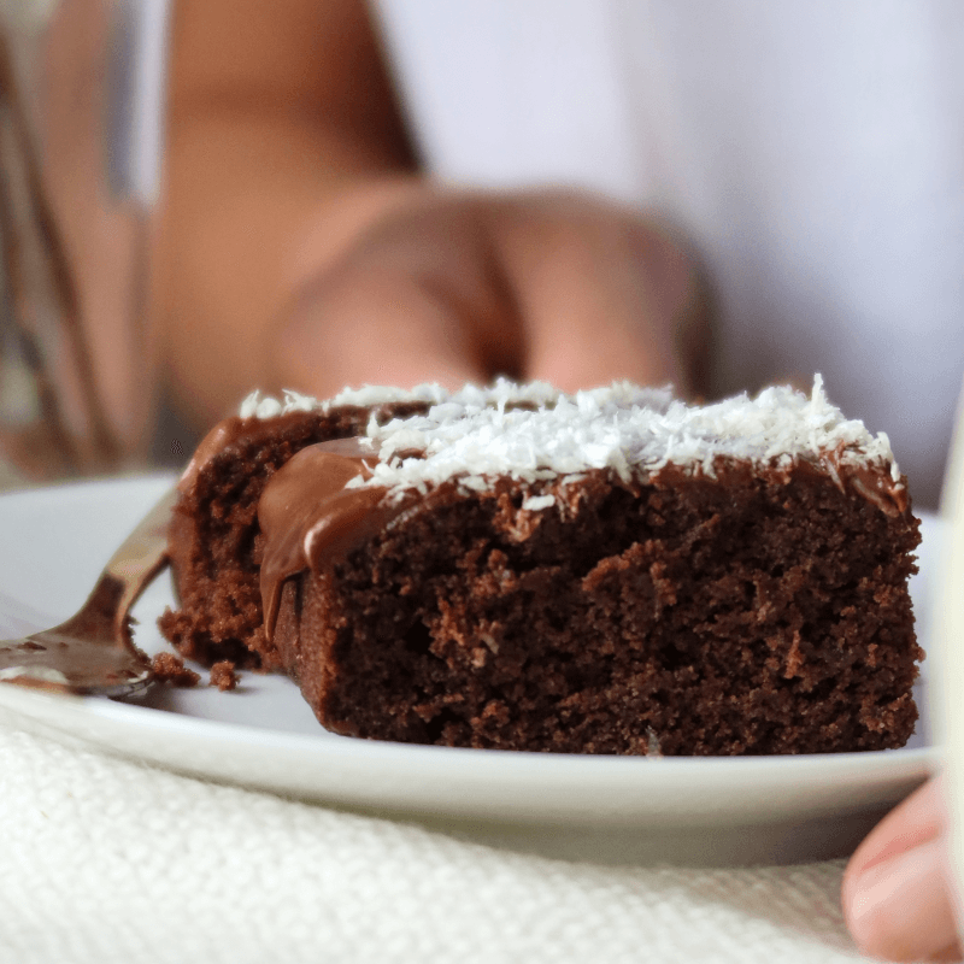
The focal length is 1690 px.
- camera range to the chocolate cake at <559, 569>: 21.3 centimetres.
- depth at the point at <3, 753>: 20.4 centimetres.
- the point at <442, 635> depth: 21.3 centimetres.
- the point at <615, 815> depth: 18.4 centimetres.
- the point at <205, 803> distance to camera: 19.1 centimetres.
